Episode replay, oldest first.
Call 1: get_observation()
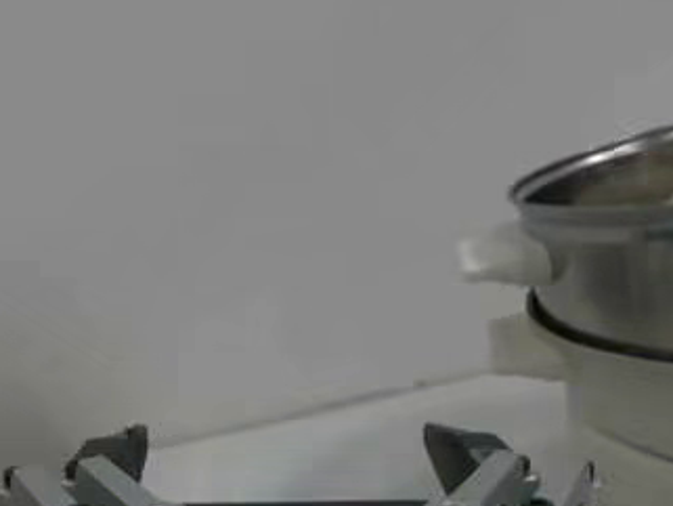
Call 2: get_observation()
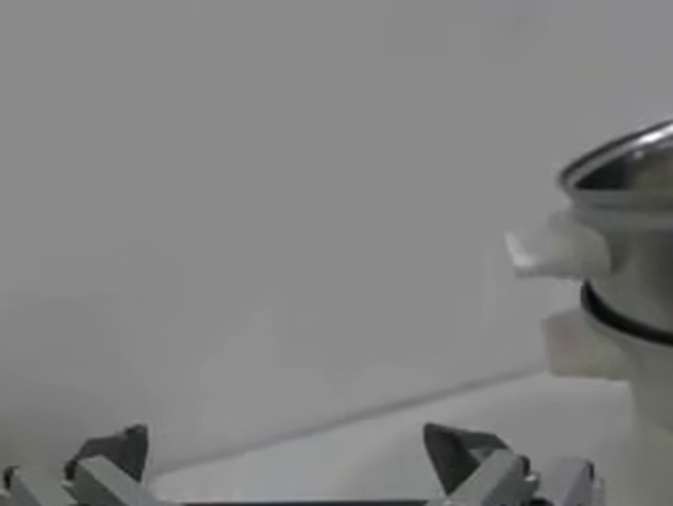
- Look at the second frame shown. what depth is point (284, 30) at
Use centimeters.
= 65.6
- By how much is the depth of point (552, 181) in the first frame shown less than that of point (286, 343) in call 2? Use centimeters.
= 23.2
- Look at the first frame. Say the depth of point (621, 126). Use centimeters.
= 69.8
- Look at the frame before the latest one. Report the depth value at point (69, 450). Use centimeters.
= 74.6
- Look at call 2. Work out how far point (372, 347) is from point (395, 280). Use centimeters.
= 7.3
